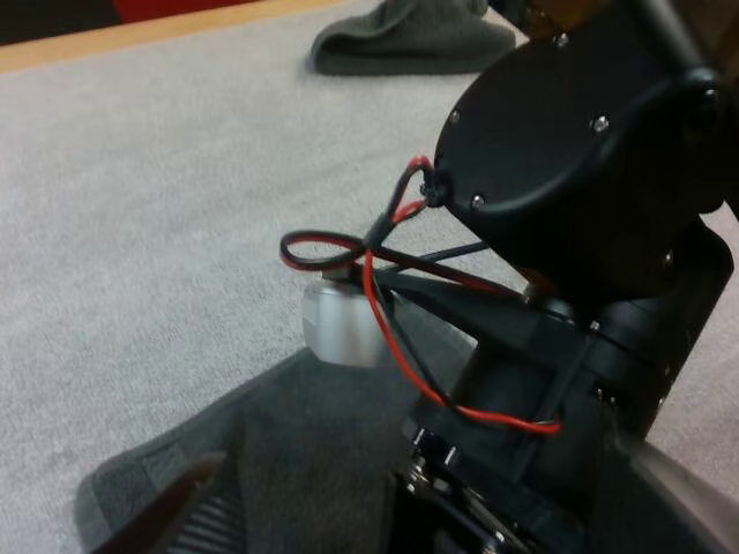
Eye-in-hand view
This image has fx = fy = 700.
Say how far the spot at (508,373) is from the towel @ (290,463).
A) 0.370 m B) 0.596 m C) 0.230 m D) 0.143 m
C)
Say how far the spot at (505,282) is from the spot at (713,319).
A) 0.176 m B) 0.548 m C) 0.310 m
A)
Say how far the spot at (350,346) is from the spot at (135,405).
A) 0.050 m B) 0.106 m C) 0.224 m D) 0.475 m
C)
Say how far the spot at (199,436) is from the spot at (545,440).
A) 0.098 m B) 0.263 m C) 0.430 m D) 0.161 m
B)
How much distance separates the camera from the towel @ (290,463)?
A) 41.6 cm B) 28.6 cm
A)
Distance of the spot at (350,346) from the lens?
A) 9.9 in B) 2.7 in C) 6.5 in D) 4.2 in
A)
